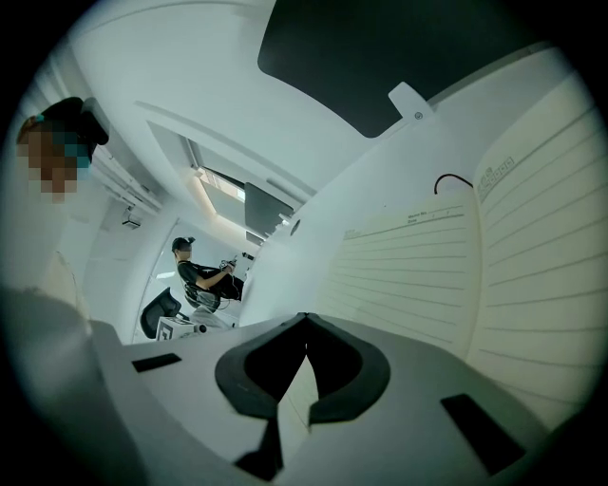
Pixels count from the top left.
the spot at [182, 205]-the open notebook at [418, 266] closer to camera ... the open notebook at [418, 266]
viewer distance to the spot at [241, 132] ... 16.3 in
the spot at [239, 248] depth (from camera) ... 99.1 in
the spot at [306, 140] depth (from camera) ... 14.7 in
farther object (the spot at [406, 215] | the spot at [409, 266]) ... the spot at [406, 215]
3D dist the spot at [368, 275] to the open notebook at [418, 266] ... 1.9 in
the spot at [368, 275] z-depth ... 5.1 in
